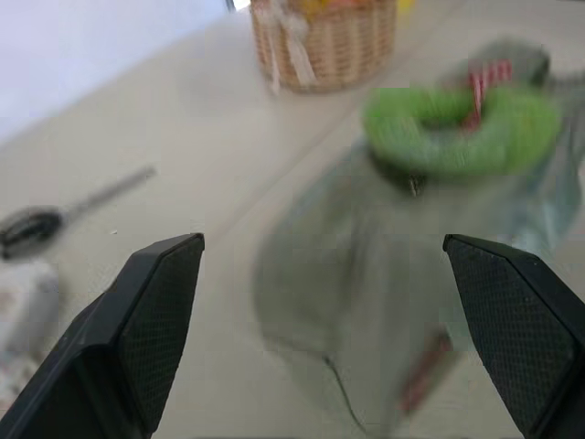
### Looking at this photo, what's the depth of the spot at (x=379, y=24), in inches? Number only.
16.5

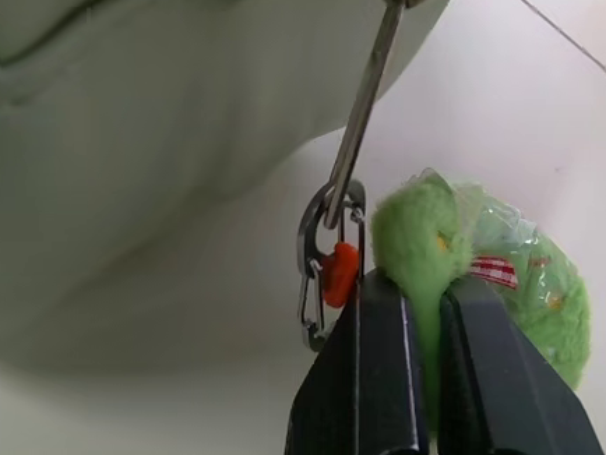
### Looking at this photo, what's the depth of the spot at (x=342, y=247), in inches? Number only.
3.8

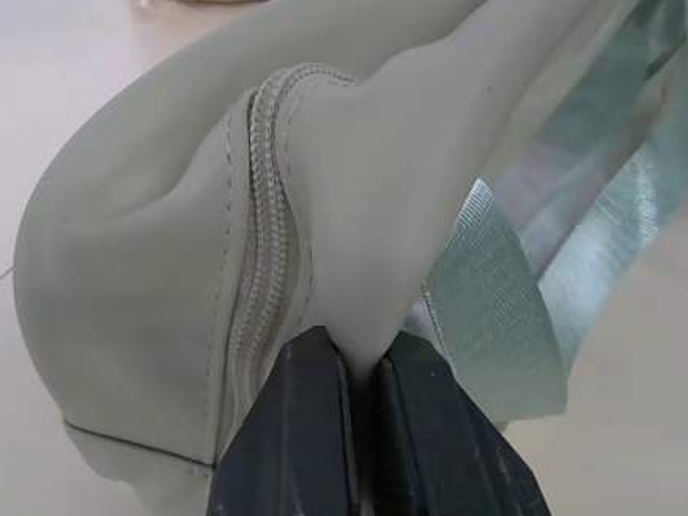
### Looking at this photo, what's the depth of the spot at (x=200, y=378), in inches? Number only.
4.5

